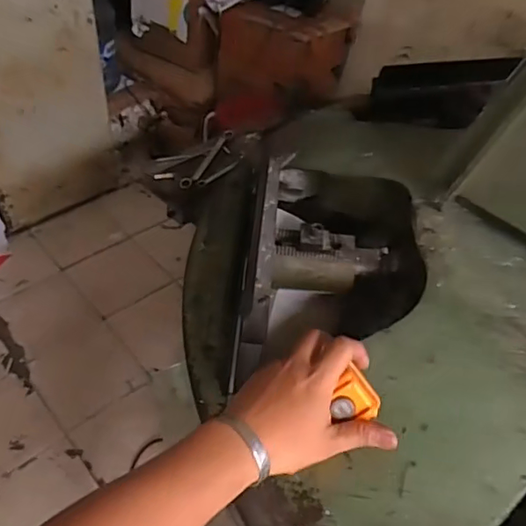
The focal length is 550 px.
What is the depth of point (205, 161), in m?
1.13
